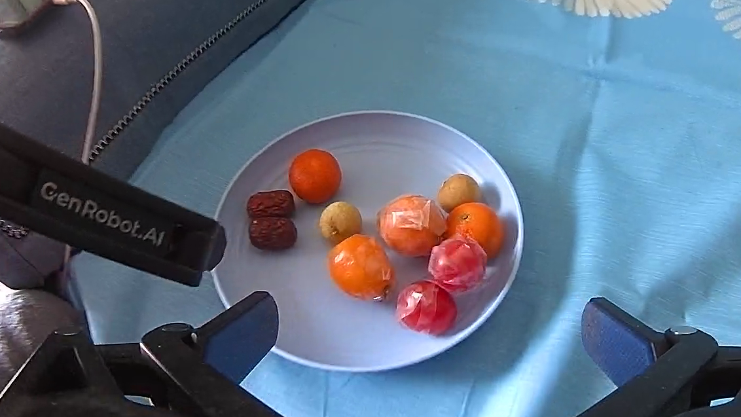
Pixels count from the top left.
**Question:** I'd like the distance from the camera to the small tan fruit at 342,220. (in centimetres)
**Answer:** Around 29.9cm

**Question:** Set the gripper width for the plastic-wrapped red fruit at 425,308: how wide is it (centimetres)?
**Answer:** Around 3.4cm

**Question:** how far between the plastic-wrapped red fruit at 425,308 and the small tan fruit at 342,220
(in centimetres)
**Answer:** Around 7.9cm

